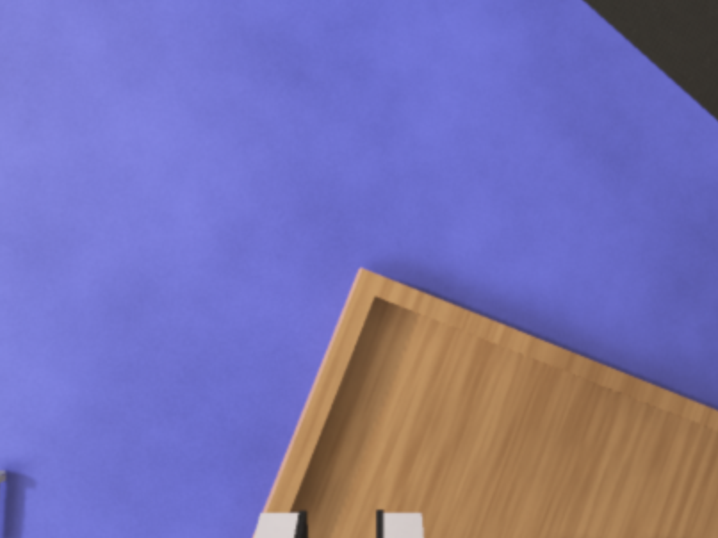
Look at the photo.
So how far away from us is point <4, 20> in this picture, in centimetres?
17.3 centimetres.
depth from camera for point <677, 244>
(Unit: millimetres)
195 millimetres.
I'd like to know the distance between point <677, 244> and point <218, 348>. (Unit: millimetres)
165 millimetres.
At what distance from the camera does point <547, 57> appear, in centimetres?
19.0 centimetres.
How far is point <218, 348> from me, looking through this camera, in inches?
7.0 inches.
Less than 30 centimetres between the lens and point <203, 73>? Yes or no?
Yes.
